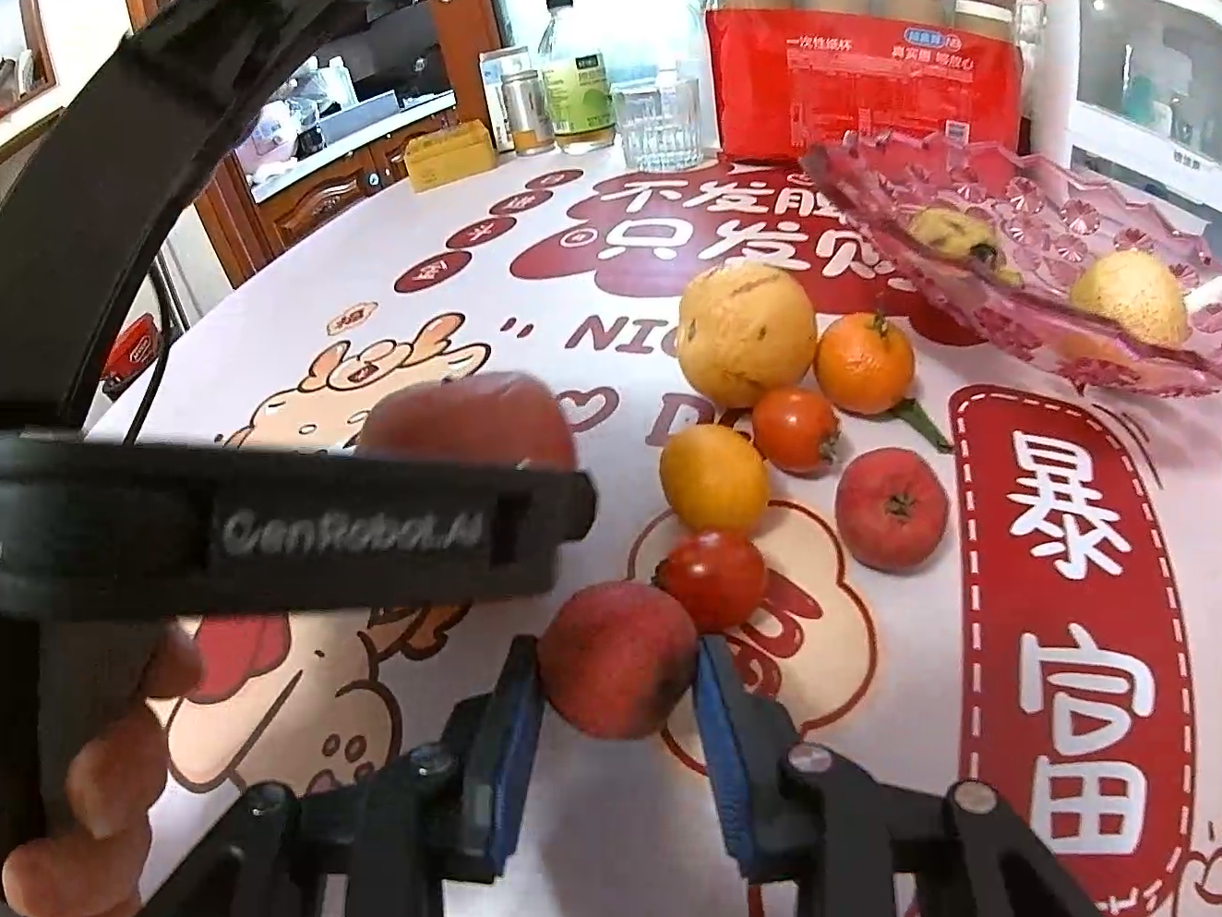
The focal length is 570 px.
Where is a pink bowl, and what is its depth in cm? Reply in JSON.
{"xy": [1059, 221], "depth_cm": 25.2}
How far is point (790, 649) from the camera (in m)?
0.15
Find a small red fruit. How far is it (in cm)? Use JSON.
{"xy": [715, 571], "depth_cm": 14.2}
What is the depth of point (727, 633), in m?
0.15
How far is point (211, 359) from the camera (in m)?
0.36
